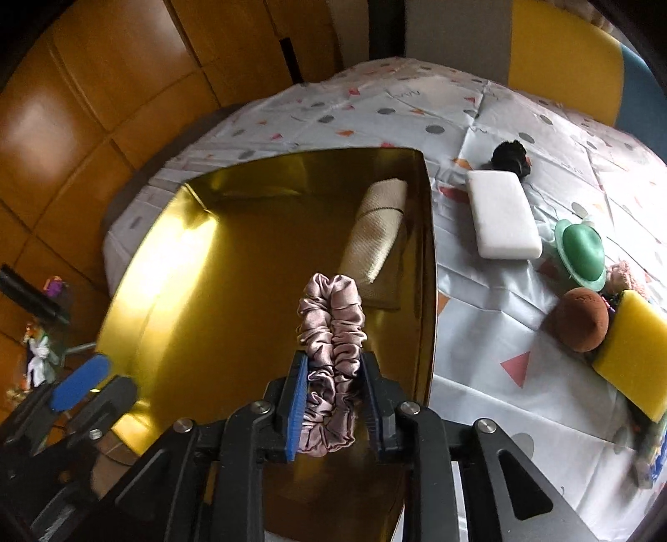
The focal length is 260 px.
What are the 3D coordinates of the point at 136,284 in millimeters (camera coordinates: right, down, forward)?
(-209, -7, 217)

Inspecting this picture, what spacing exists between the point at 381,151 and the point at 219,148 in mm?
366

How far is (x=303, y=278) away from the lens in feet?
0.689

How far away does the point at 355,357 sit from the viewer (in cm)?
11.1

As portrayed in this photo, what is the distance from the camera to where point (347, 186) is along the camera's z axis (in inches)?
9.36

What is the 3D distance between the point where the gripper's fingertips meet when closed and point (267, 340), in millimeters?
80

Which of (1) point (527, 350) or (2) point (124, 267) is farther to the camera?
(2) point (124, 267)

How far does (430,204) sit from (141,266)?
0.922 feet

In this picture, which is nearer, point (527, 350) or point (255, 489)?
point (255, 489)

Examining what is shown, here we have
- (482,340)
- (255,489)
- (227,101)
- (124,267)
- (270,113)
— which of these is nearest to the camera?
(255,489)

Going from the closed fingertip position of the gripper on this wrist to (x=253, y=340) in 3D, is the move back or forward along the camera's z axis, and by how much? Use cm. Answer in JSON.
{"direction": "forward", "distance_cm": 6.4}

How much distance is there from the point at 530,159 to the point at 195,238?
1.487ft

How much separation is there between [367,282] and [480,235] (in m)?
0.109

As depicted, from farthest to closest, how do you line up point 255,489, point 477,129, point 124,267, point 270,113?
1. point 270,113
2. point 124,267
3. point 477,129
4. point 255,489

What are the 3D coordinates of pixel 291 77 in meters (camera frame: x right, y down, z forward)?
(-0.179, -0.953, 0.839)

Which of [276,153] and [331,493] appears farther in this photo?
[276,153]

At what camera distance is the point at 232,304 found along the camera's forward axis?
214 millimetres

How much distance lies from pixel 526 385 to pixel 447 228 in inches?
5.71

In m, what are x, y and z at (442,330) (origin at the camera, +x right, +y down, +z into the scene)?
(0.078, 0.027, 0.167)

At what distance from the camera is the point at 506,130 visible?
0.901 feet

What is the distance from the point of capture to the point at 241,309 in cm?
21.0

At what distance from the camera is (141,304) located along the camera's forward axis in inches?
8.84

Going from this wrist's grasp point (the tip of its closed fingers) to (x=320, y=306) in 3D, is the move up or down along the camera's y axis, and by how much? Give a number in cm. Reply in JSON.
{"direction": "up", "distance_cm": 2.9}

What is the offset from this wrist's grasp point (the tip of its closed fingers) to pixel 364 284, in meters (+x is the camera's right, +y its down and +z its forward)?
(0.018, -0.040, 0.021)

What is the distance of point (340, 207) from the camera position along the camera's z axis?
0.781 feet

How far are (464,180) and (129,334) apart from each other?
15.40 inches

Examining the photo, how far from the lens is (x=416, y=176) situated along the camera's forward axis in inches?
7.50
